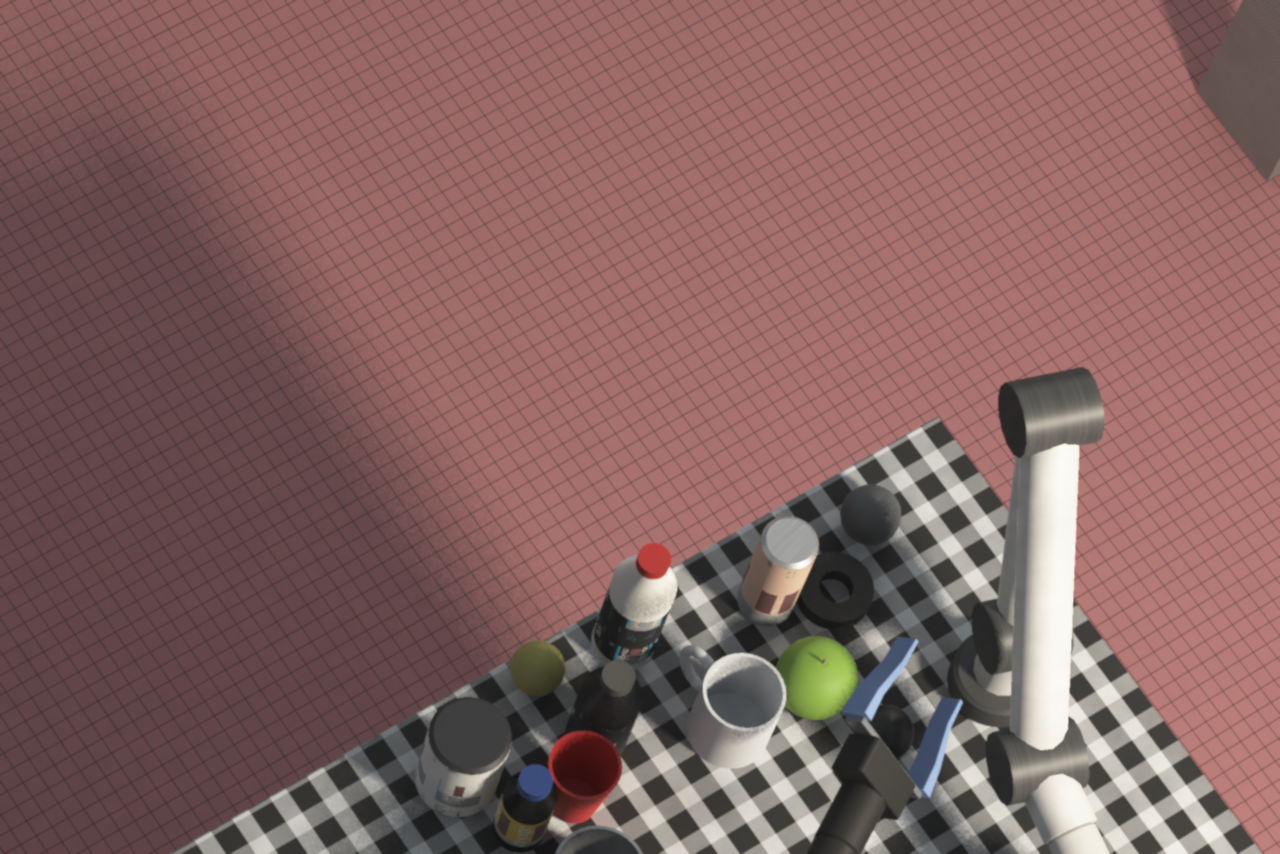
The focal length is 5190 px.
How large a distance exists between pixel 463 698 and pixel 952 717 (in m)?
0.433

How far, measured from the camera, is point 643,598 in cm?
461.5

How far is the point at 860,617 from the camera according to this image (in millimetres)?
4789

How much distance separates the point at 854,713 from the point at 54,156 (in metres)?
1.781

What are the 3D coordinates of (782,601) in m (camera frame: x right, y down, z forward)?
(0.130, 0.159, 4.732)

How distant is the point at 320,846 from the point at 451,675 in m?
1.080

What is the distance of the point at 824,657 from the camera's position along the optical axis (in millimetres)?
4689

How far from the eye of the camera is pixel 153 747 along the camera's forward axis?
18.375 feet

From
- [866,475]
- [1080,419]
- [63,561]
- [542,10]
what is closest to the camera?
[1080,419]

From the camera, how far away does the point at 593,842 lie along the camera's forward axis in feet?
15.143

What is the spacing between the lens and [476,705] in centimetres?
458.3

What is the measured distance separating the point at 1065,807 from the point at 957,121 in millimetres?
1687

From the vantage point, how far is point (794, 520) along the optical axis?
468.5 centimetres

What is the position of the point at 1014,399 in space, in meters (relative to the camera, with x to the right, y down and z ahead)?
(0.323, -0.024, 4.472)

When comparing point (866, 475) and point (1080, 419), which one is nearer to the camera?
point (1080, 419)

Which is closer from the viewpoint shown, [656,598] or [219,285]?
[656,598]

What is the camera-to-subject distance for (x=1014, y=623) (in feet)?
14.949

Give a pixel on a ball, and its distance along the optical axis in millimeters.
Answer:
[537, 668], 4676 millimeters
